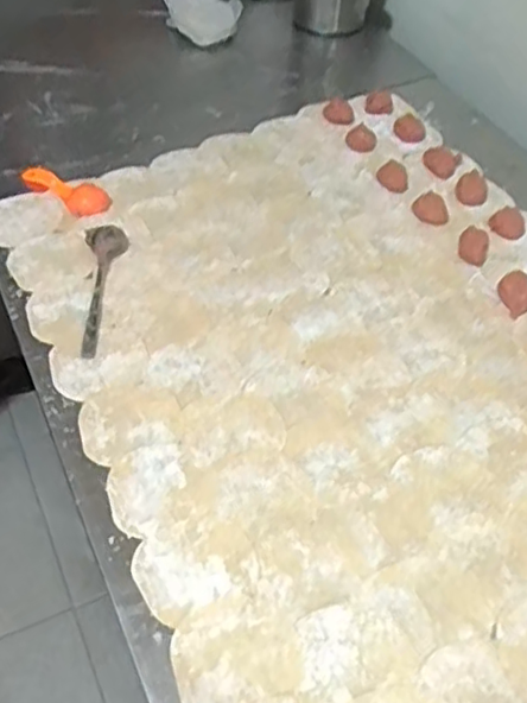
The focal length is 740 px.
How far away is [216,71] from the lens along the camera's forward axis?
99.1 centimetres

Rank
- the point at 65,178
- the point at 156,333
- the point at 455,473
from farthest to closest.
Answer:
the point at 65,178 > the point at 156,333 > the point at 455,473

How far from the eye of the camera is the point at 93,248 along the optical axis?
2.395 feet

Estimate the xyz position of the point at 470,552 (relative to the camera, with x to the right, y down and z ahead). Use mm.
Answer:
(149, 145, 537)

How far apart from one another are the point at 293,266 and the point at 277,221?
2.76 inches

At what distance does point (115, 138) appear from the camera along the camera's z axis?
0.874 metres

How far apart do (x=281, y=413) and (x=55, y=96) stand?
558 mm

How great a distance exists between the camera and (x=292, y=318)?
691 millimetres

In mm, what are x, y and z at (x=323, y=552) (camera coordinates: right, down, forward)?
(43, 145, 534)

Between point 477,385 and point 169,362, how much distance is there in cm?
26.6

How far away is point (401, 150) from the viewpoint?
33.59 inches

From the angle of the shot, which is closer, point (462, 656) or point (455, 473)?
point (462, 656)

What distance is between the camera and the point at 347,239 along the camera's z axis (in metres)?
0.766

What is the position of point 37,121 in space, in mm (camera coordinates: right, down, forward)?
(-268, -271, 884)

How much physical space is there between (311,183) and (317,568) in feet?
1.464

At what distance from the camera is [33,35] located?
1.139 m

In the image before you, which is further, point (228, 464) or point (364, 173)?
point (364, 173)

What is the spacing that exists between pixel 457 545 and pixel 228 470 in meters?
0.179

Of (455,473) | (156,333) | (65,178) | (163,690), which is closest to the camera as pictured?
(163,690)

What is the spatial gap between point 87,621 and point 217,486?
32.95 inches

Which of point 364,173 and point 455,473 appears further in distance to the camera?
point 364,173

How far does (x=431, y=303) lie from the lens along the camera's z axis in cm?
70.6

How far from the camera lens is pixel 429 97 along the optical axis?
3.065 feet
